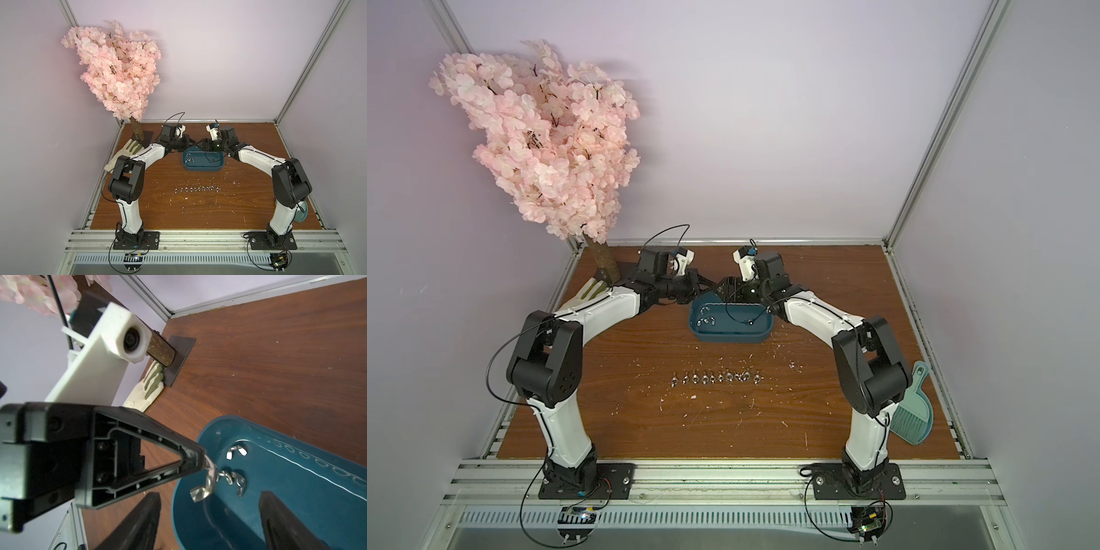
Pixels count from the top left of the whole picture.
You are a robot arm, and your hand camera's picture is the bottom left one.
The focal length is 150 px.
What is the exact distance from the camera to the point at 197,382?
1.219ft

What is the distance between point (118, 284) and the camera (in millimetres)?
535

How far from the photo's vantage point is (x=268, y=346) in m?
0.267

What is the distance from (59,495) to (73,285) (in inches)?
12.70

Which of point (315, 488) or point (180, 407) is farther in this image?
point (180, 407)

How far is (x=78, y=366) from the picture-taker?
122 mm

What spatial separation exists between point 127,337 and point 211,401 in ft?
0.715

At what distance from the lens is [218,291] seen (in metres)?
0.405

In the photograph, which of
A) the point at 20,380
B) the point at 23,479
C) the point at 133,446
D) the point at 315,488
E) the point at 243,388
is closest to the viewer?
the point at 23,479

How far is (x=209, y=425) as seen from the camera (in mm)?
216

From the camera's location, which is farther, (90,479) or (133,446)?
(133,446)

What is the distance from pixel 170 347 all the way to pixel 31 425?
0.420m

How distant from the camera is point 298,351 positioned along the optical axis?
0.225m

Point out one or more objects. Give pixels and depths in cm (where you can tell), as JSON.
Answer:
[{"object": "wing nut", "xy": [212, 479]}, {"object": "storage box", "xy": [332, 501], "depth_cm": 14.4}, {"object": "loose nuts", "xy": [234, 477], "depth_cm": 22.3}]

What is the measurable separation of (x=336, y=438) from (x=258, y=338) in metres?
0.211

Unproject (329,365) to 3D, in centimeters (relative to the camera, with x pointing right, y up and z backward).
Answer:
(20.1, 6.2, -18.9)

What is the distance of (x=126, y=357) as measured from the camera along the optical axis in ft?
0.436

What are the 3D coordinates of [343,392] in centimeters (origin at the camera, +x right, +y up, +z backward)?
(19.9, 2.3, -16.9)
